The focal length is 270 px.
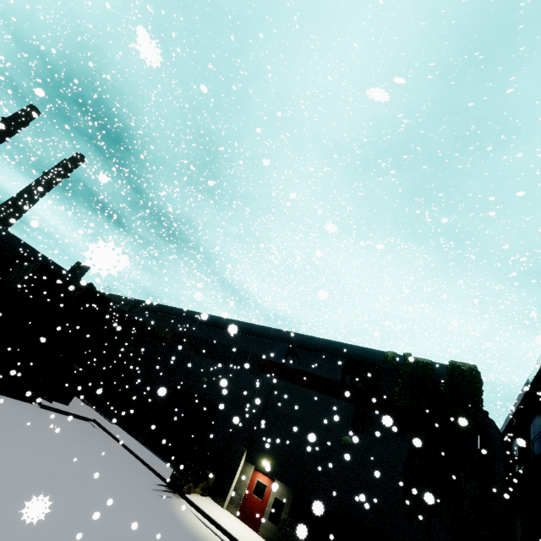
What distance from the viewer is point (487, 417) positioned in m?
13.6

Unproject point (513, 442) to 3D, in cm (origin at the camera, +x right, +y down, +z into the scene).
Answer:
(2732, 1934, 3041)

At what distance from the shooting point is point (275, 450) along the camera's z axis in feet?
51.8

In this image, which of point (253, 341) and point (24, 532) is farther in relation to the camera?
point (253, 341)

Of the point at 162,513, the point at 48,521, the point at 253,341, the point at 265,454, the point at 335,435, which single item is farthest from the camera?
the point at 253,341

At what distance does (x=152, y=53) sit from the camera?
5.96 feet

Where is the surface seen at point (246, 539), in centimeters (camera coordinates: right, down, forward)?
(-110, 1234, 1240)

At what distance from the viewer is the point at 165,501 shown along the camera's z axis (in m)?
12.9

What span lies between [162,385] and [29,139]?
64.4 feet

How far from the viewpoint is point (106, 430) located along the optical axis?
62.7ft

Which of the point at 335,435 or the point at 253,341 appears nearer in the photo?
the point at 335,435

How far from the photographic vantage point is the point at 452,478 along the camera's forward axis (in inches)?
463

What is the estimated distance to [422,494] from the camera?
12.1m

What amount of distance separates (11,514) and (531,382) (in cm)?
2950

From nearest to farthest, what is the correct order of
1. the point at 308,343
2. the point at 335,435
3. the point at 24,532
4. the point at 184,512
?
the point at 24,532 < the point at 184,512 < the point at 335,435 < the point at 308,343

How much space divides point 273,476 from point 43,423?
1312cm

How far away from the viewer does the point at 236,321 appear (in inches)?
919

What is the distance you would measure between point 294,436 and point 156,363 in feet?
47.5

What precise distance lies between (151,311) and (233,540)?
22.9 m

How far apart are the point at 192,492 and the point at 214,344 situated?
10352 millimetres

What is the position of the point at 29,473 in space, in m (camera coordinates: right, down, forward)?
(-8.55, 7.20, 9.59)

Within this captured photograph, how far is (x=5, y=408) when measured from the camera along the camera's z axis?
14500mm

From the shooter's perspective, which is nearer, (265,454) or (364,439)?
(364,439)
